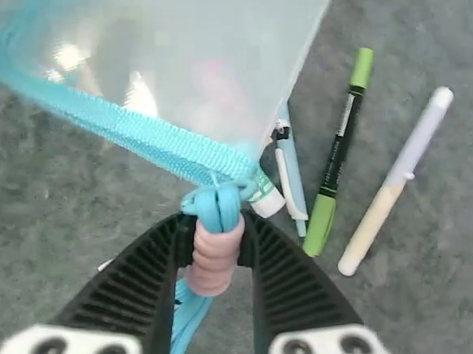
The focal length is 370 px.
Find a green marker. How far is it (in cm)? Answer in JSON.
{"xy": [319, 226], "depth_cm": 23.9}
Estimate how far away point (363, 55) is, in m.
0.249
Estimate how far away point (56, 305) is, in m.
0.228
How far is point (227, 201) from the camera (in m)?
0.122
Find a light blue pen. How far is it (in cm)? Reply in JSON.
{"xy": [285, 151], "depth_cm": 24.1}
